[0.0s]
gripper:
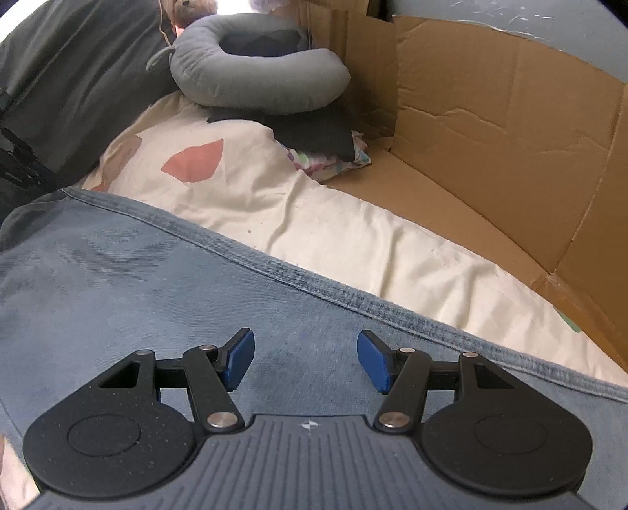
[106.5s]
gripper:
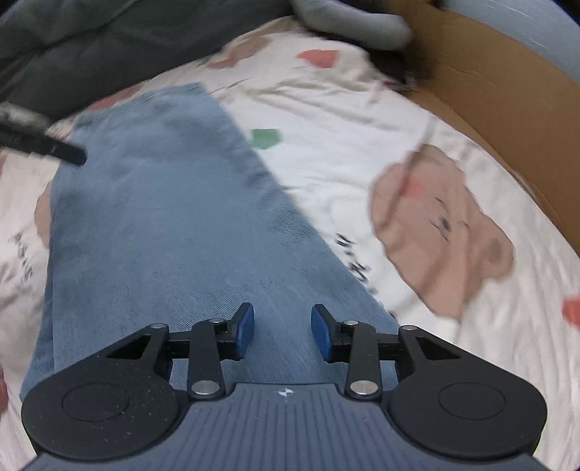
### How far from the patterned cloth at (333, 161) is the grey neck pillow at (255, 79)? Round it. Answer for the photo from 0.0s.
approx 6 inches

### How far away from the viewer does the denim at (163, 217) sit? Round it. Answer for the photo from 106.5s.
It's about 9 inches away.

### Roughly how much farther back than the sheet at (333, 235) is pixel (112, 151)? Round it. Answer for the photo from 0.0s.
4 inches behind.

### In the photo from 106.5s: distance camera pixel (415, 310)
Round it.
Roughly 8 inches from the viewpoint.

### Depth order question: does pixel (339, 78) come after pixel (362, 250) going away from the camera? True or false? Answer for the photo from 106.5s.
True.

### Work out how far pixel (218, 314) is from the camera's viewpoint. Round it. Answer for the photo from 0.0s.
Maybe 8 inches.

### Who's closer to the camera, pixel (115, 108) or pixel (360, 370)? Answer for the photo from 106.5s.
That would be pixel (360, 370).

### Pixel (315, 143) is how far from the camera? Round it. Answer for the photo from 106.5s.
Estimated at 13 inches.

